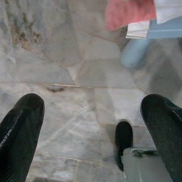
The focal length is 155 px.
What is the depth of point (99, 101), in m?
0.686
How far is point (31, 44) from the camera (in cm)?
76.7
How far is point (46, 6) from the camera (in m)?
0.772
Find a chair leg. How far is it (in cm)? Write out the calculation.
Pixel: (133, 52)
Edges: (124, 47), (143, 56)
Size in the image = sqrt((143 - 124)^2 + (56 - 47)^2) = 21 px
Actual size ≈ 7.7 cm
Distance from the camera = focal length * actual size / size in the image = 155 * 7.7 / 21 = 56.8 cm
